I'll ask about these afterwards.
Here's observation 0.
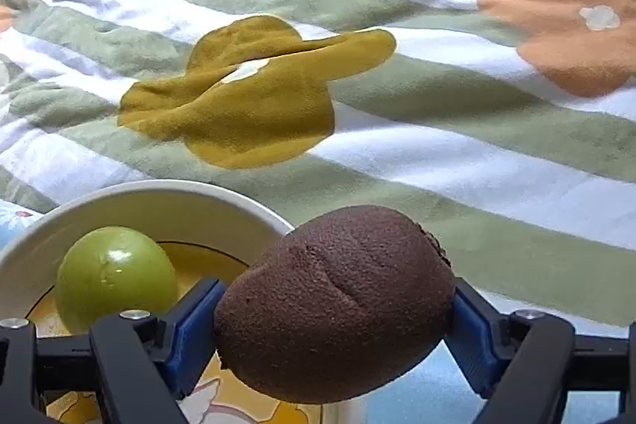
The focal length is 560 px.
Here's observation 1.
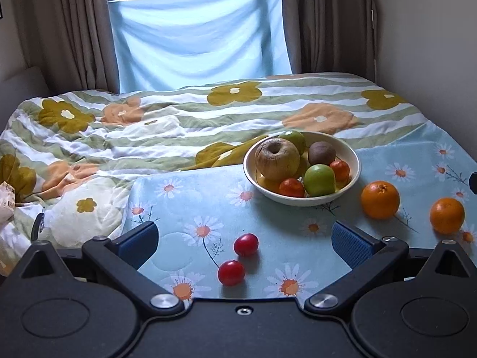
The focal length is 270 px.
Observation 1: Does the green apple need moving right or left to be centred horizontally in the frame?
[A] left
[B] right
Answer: A
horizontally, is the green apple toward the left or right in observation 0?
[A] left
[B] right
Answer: A
